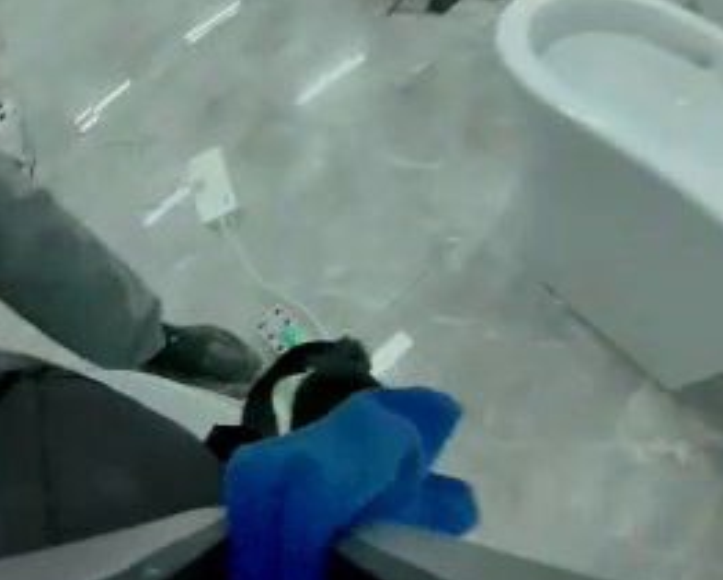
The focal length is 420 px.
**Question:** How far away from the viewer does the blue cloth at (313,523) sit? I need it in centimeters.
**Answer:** 8.1

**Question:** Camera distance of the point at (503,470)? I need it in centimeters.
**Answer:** 91.2

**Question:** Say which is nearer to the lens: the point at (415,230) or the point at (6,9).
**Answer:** point at (415,230)

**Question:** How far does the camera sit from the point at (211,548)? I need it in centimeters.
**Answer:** 7.1

